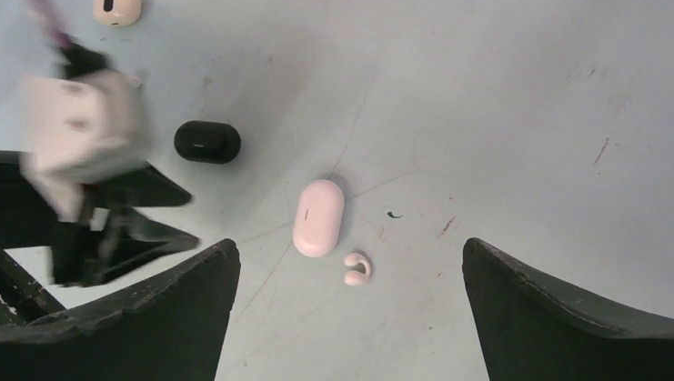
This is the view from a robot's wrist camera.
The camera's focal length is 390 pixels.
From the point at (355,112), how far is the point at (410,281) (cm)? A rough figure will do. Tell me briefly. Roughly 16 cm.
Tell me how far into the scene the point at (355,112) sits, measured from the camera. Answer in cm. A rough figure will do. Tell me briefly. Somewhere near 37 cm.
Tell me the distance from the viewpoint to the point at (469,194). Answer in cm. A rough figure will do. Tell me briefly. The depth is 33 cm.
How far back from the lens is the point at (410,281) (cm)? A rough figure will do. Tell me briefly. Approximately 33 cm.
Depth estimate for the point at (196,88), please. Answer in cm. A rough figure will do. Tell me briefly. Estimated at 42 cm.
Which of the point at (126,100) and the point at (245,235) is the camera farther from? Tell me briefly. Looks like the point at (245,235).
